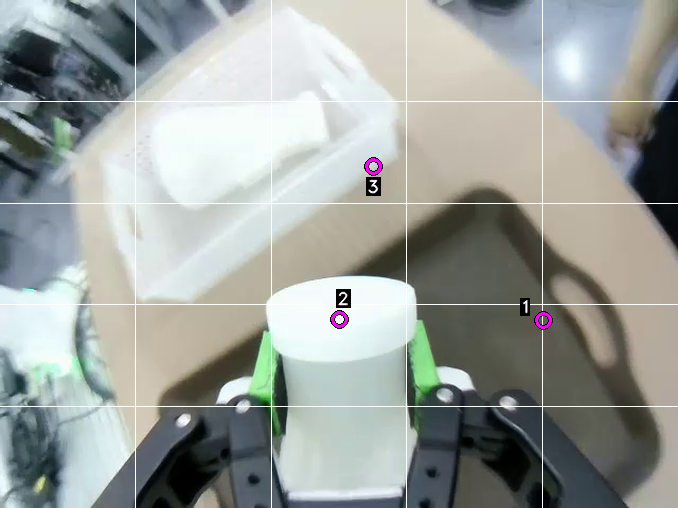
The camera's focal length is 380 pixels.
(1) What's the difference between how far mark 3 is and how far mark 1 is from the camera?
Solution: Mark 3 is 8.1 centimetres farther back.
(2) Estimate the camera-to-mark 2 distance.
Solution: Looks like 11.2 centimetres.
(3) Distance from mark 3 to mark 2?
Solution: They're about 28.5 centimetres apart.
